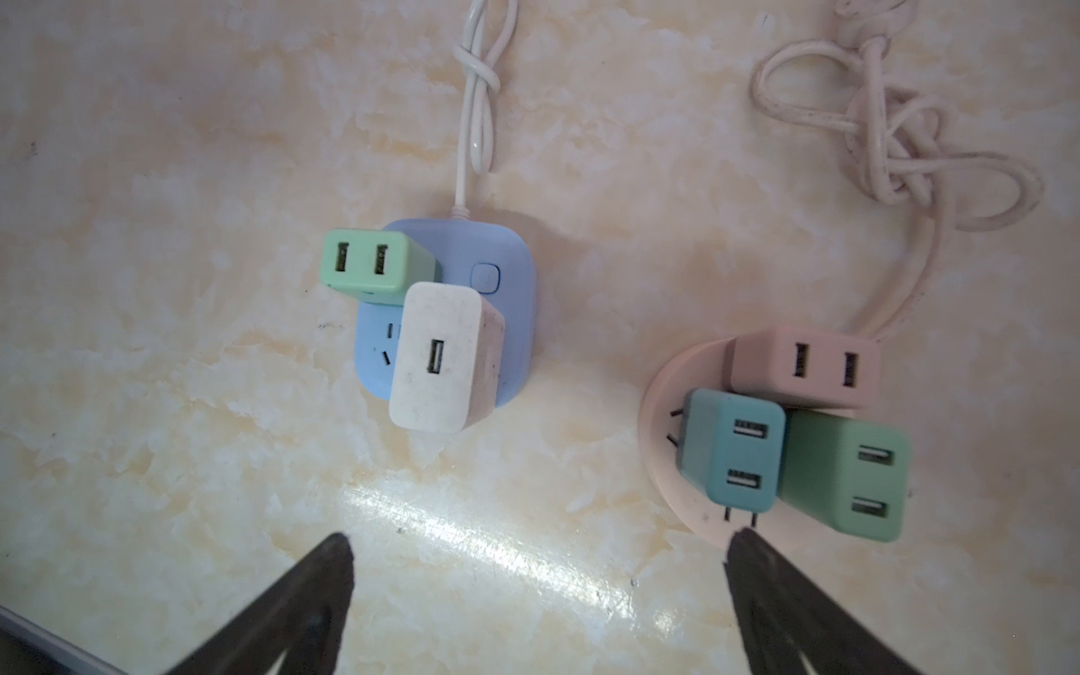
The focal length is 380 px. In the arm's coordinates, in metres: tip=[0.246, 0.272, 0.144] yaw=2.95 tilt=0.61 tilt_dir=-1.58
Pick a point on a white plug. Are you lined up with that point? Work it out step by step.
White plug: pixel (445, 361)
Going straight down, the gripper lands at: (559, 462)
Error right in the picture ≈ -0.040 m
Error up in the picture ≈ 0.049 m
Picture right, in the arm's axes = (cos(yaw), sin(yaw)) = (cos(2.95), sin(2.95)) = (-0.982, 0.190)
Picture up, in the arm's axes = (-sin(yaw), cos(yaw)) = (-0.190, -0.982)
Move = error right × picture right + error up × picture up = -0.040 × (-0.982, 0.190) + 0.049 × (-0.190, -0.982) = (0.030, -0.056) m
Target = tip + move = (0.246, 0.272) + (0.030, -0.056) = (0.276, 0.216) m
Length of the move = √(0.030² + (-0.056)²) = 0.064 m
Lined up (within 0.02 m)? 0.064 ≥ 0.02, so no
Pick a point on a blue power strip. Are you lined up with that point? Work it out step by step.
Blue power strip: pixel (518, 274)
Going straight down, the gripper lands at: (559, 462)
Error right in the picture ≈ -0.019 m
Error up in the picture ≈ 0.097 m
Picture right, in the arm's axes = (cos(yaw), sin(yaw)) = (cos(2.95), sin(2.95)) = (-0.982, 0.190)
Picture up, in the arm's axes = (-sin(yaw), cos(yaw)) = (-0.190, -0.982)
Move = error right × picture right + error up × picture up = -0.019 × (-0.982, 0.190) + 0.097 × (-0.190, -0.982) = (0.000, -0.099) m
Target = tip + move = (0.246, 0.272) + (0.000, -0.099) = (0.246, 0.173) m
Length of the move = √(0.000² + (-0.099)²) = 0.099 m
Lined up (within 0.02 m)? 0.099 ≥ 0.02, so no
